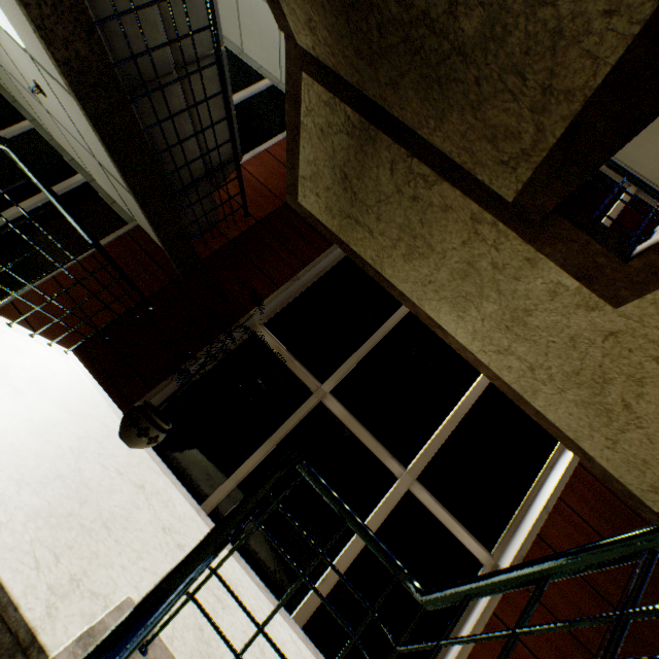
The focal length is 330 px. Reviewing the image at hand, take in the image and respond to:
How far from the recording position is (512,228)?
2.60m

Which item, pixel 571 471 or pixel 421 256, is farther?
pixel 571 471

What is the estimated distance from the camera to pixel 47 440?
197 centimetres

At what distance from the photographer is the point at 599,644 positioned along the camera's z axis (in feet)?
10.7

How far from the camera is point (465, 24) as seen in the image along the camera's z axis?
56.6 inches

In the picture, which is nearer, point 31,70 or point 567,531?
point 31,70

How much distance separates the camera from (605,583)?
346cm

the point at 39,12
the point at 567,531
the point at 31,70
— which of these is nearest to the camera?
the point at 39,12

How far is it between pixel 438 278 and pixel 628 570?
12.3 ft

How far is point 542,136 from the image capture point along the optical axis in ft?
5.42

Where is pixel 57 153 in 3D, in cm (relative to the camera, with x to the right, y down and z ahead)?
(-406, -262, 491)

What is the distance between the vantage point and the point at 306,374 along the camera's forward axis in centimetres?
409

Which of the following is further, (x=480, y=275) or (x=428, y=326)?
(x=428, y=326)

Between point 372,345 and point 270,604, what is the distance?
111 inches

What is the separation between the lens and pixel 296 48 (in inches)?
116

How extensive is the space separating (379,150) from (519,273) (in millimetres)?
1659

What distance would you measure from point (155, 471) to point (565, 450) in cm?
461

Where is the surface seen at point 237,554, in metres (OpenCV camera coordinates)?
(-0.88, 2.15, 3.15)

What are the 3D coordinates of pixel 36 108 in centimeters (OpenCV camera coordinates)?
(-367, -277, 413)

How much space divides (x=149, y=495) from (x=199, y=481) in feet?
3.50

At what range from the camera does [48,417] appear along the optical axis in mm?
2180

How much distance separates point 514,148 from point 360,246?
7.98 feet

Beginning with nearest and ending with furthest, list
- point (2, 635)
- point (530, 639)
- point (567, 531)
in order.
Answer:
point (2, 635) → point (530, 639) → point (567, 531)
